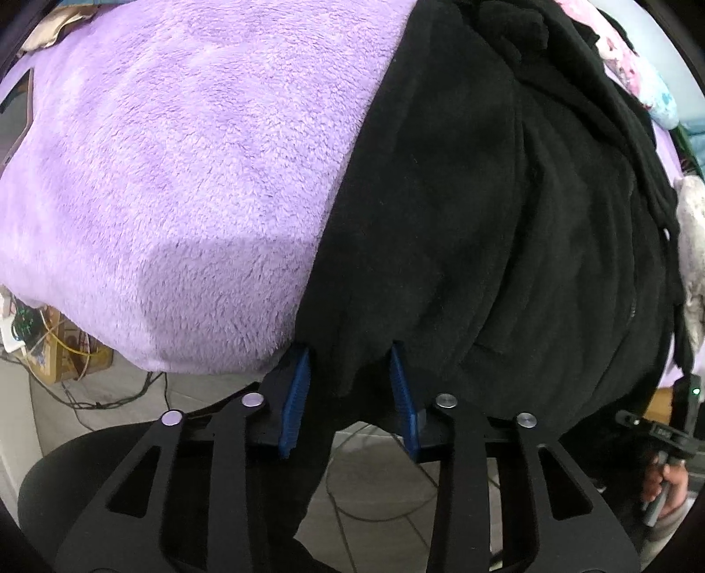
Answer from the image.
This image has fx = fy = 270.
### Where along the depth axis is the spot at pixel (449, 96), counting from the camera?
4.5 inches, roughly.

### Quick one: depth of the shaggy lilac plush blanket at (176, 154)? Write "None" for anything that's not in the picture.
It's roughly 3.8 inches from the lens.

